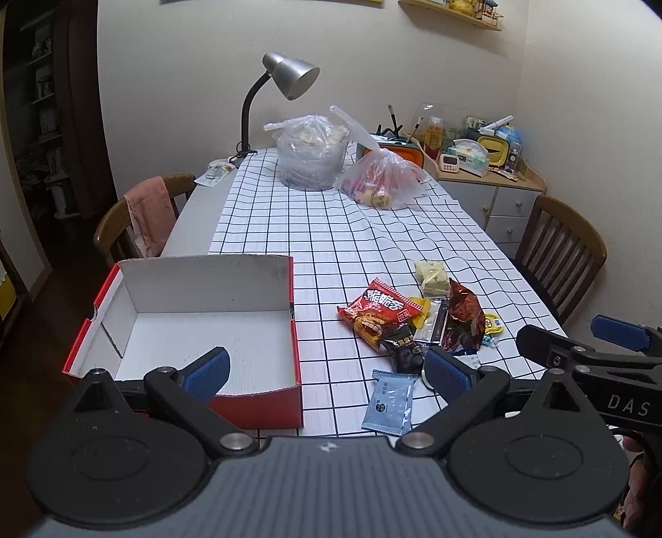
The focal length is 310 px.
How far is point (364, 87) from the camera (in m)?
1.043
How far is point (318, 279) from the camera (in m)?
0.561
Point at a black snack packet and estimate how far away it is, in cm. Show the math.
Position in the image: (405, 354)
Opposite edges: (391, 358), (418, 344)
Size in the image = sqrt((418 - 391)**2 + (358 - 344)**2) = 30 px
True size ~ 4.2 cm
Distance from the camera = focal length * true size / size in the image = 310 * 4.2 / 30 = 43.4 cm
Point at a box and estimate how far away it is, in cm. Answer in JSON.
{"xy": [159, 311], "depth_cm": 46.1}
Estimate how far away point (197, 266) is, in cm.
42.4
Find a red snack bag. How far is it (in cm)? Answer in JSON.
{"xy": [380, 309], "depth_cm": 46.3}
